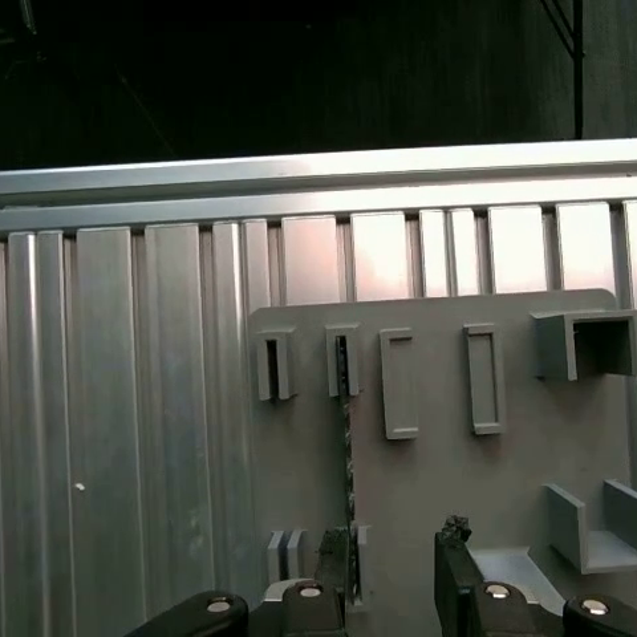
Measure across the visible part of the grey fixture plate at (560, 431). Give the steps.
Real size ≈ 20.9 cm
Edges: (255, 476), (628, 456)
Size in the image = sqrt((628 - 255)^2 + (476 - 456)^2) = 374 px
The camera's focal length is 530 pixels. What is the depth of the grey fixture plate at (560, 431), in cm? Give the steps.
Distance from the camera = focal length * real size / size in the image = 530 * 20.9 / 374 = 29.6 cm
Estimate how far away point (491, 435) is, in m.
0.293
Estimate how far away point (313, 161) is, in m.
0.304
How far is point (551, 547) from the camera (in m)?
0.291
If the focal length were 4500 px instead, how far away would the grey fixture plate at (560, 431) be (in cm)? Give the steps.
Distance from the camera = focal length * real size / size in the image = 4500 * 20.9 / 374 = 251.5 cm
